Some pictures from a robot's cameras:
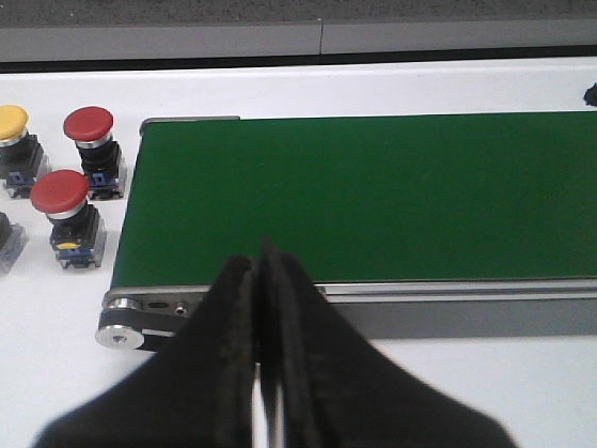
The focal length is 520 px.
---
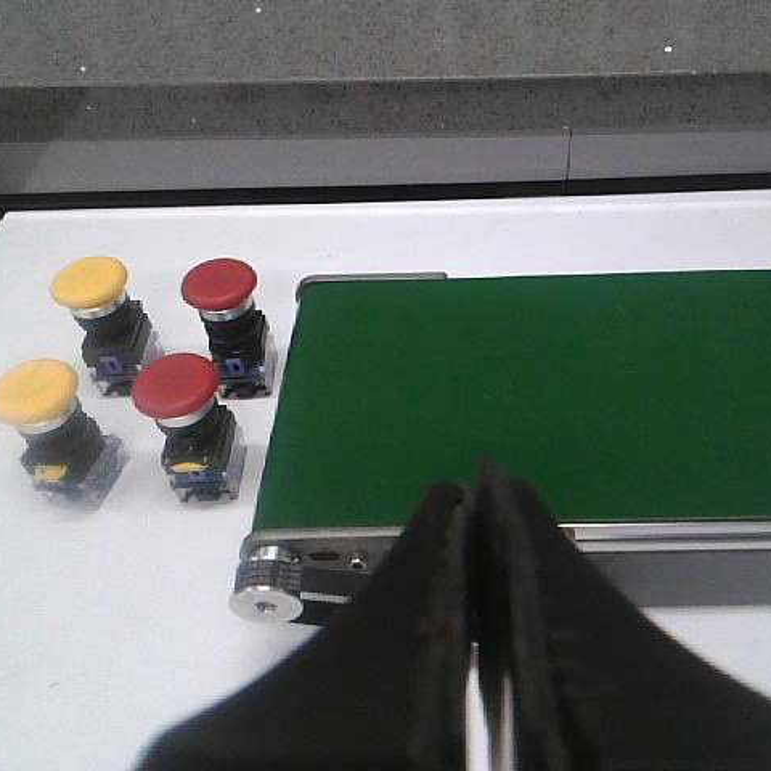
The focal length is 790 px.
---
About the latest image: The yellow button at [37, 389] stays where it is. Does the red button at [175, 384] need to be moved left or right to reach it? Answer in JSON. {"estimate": "left"}
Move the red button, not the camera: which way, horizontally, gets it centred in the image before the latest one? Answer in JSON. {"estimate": "right"}
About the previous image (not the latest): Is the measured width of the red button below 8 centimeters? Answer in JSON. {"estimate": true}
